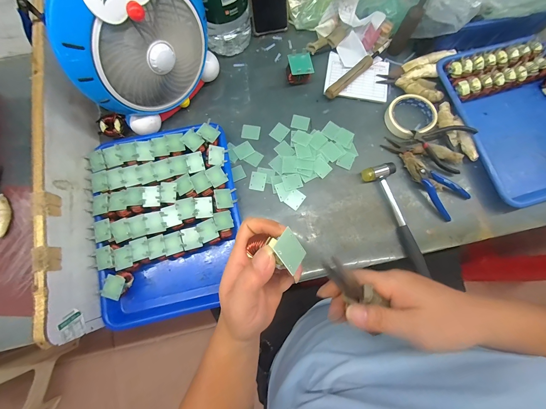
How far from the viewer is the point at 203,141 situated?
460mm

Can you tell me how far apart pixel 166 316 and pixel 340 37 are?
25.24 inches

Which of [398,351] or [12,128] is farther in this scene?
[12,128]

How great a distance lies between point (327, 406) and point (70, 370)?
1327 millimetres

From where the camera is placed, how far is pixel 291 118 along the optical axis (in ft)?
1.68

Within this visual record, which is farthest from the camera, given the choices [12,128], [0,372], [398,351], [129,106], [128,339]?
[128,339]

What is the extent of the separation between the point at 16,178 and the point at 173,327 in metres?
0.88

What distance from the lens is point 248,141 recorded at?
50.0cm

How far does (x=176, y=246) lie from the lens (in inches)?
16.16

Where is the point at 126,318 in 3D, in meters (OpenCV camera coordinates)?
(-0.242, 0.189, 0.409)

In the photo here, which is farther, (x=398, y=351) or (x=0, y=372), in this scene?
(x=0, y=372)

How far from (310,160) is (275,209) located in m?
0.12

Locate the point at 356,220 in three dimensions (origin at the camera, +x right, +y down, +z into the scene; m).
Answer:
(0.156, 0.029, 0.463)

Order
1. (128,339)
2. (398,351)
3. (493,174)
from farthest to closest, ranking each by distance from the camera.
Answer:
(128,339), (493,174), (398,351)

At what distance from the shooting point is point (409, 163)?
0.47m

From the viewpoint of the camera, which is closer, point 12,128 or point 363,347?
point 363,347

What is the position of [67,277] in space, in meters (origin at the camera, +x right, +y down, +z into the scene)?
(-0.292, 0.104, 0.351)

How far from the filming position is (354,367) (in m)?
0.28

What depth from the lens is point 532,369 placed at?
8.18 inches

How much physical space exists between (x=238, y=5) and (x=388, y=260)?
541 millimetres

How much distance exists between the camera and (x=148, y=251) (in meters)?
0.41

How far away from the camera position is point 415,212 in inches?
18.67

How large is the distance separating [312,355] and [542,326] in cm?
24.4
